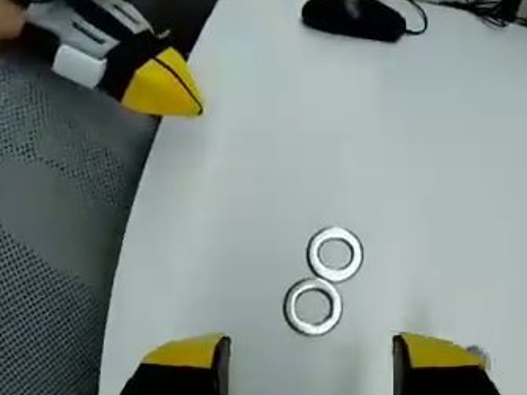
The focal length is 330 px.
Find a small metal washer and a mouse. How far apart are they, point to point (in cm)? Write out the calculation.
Small metal washer: at (313, 284), depth ≈ 20.0 cm
Mouse: at (348, 13), depth ≈ 31.2 cm
Offset in the image plane ≈ 24.9 cm
Depth offset = 31.2 - 20.0 = 11.2 cm
Straight-line distance = √(offset in the image plane² + depth offset²) = √(24.9² + 11.2²) = 27.3 cm
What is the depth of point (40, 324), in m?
0.152
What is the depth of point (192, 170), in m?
0.244
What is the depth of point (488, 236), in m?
0.213
